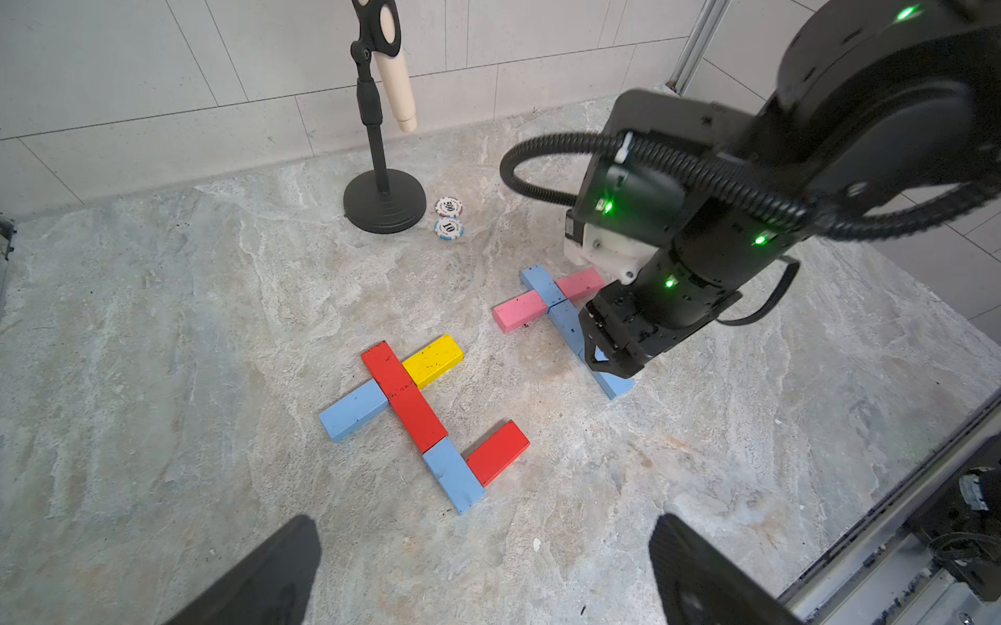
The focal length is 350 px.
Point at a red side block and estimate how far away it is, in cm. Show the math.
Position in the image: (499, 451)
Opposite edges: (473, 473), (520, 430)
Size in pixels = √((520 - 473)² + (473 - 430)²) = 64 px
True size ≈ 5.8 cm
Depth = focal length · true size / size in pixels = 350 · 5.8 / 64 = 31.7 cm
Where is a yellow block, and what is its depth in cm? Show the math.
Position in the image: (434, 360)
Opposite edges: (410, 376), (457, 344)
Size in pixels = √((457 - 410)² + (376 - 344)²) = 57 px
True size ≈ 5.8 cm
Depth = focal length · true size / size in pixels = 350 · 5.8 / 57 = 35.6 cm
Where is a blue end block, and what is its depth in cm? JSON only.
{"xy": [452, 472], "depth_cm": 31.9}
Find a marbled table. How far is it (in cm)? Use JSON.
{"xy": [162, 324], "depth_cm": 38.5}
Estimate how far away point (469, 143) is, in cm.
59.4
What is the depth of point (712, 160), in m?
0.177
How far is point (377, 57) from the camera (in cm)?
37.7
